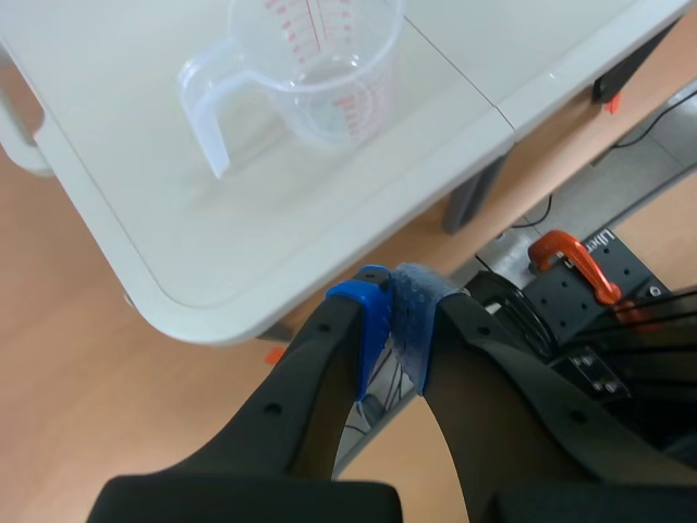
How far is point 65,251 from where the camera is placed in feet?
1.753

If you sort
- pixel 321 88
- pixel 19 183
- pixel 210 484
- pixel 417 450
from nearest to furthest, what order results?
1. pixel 210 484
2. pixel 321 88
3. pixel 417 450
4. pixel 19 183

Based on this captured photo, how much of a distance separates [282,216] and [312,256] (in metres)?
0.034

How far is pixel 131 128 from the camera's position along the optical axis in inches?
11.93

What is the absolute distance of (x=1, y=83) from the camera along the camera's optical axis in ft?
1.078

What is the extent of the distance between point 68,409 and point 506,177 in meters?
0.579

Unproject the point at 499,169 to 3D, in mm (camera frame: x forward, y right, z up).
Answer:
(369, 127, 87)

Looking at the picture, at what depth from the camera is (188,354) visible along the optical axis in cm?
49.3

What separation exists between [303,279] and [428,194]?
0.324ft

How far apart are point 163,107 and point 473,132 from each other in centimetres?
21.8

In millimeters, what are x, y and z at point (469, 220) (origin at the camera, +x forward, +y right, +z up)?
(477, 131, 55)

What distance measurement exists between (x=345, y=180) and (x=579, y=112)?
0.392 m

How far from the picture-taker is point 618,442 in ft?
0.202

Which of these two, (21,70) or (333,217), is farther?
(21,70)

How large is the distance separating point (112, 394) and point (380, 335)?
18.77 inches

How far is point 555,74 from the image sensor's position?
0.943 ft

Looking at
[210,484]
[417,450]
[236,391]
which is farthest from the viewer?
[236,391]

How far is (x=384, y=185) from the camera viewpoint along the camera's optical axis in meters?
0.282

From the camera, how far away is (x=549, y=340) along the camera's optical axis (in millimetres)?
426

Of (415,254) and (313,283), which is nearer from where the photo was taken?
(313,283)

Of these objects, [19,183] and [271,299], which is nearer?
[271,299]

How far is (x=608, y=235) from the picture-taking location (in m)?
0.462

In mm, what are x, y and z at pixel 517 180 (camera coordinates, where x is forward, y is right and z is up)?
(506, 196, 107)
